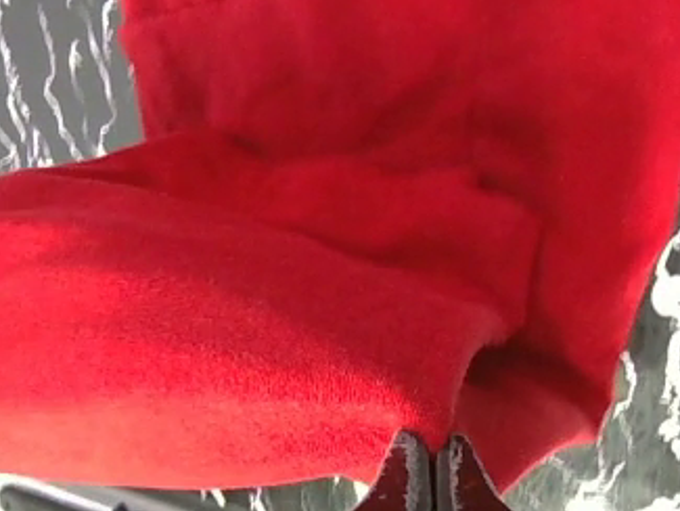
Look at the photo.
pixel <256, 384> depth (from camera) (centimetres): 17.2
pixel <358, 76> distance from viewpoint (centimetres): 32.0
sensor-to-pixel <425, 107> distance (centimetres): 30.8
